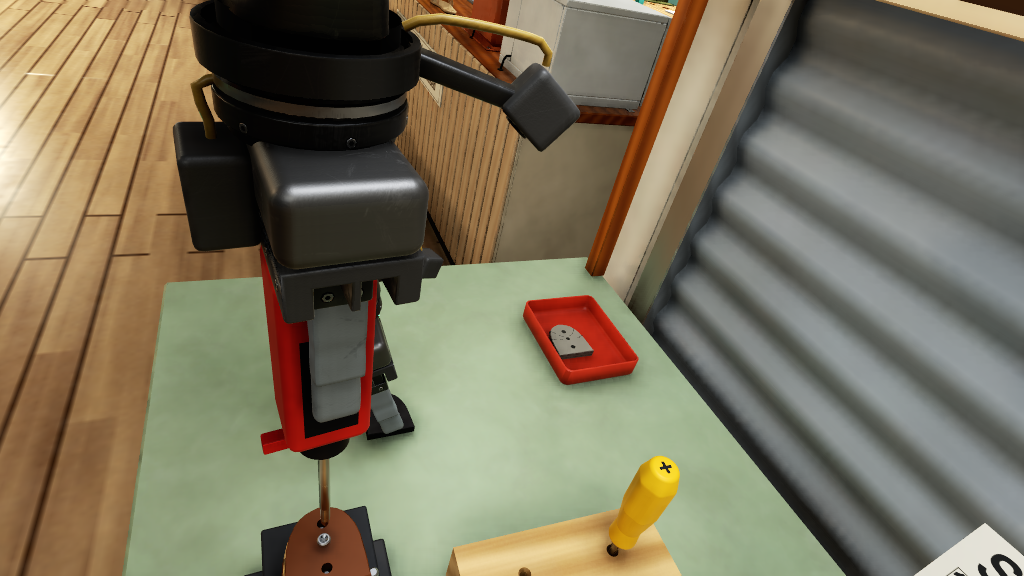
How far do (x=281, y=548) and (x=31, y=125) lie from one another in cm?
319.5

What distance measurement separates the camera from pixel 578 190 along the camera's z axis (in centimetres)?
184.1

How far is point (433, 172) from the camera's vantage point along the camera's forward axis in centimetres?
242.6

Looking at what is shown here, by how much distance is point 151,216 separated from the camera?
2184 millimetres

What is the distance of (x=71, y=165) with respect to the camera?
7.729 feet

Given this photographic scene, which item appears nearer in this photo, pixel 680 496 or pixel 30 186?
pixel 680 496

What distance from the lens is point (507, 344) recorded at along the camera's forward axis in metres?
0.76

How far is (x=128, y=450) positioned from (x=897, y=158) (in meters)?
1.73

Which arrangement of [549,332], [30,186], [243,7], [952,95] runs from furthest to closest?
[30,186] → [549,332] → [952,95] → [243,7]

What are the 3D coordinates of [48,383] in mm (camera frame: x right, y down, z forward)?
(-1308, 270, 1491)

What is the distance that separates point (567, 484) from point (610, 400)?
15.4 centimetres

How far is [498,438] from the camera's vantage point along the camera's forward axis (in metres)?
0.63

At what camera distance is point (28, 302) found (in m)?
1.70

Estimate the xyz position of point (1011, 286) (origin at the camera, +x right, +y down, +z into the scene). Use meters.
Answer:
(0.442, -0.001, 0.467)

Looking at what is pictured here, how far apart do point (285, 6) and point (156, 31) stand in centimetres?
497.2

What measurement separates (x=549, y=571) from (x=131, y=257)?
2130 millimetres

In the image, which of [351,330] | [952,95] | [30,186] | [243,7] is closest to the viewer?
[243,7]

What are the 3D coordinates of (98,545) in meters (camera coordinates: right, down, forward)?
(-0.938, 0.584, 1.198)

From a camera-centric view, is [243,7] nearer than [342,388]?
Yes

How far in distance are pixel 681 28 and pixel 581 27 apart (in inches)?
36.38

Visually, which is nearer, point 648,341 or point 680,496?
point 680,496

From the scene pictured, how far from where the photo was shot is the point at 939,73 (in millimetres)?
502

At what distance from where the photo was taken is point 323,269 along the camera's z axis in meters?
0.17
